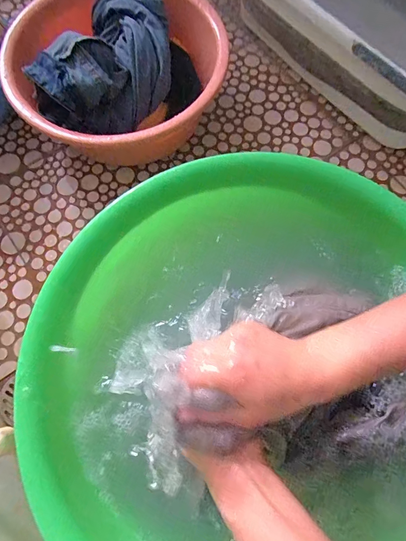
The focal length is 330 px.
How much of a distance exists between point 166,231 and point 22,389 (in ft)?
0.746

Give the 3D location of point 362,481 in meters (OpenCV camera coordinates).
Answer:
(0.165, 0.217, 0.347)

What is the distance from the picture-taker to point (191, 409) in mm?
271

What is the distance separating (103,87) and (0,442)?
45.5 centimetres

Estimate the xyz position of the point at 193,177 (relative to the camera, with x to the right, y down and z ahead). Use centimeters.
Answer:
(-1.2, -11.4, 40.4)

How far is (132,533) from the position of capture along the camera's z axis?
34.8 centimetres

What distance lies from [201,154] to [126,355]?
0.413 meters

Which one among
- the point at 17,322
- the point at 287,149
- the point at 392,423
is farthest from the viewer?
the point at 287,149

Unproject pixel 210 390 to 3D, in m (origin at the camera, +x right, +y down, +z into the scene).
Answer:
(0.006, 0.095, 0.266)

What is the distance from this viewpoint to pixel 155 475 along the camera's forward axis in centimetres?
25.8

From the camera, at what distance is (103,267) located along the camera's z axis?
0.398m

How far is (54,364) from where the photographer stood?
14.11 inches

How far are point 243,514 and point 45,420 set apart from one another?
205 mm

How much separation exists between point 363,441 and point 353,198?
27.5 cm

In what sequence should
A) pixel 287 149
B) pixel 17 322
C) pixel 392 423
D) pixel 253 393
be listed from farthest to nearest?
1. pixel 287 149
2. pixel 17 322
3. pixel 392 423
4. pixel 253 393

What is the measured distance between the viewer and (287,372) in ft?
0.866

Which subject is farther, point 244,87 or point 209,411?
point 244,87

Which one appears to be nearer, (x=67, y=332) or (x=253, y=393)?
(x=253, y=393)

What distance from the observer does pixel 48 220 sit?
1.872 feet

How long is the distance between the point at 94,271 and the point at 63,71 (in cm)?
28.1

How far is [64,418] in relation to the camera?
355 mm

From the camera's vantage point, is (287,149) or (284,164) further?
(287,149)

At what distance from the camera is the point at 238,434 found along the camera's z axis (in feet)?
0.911
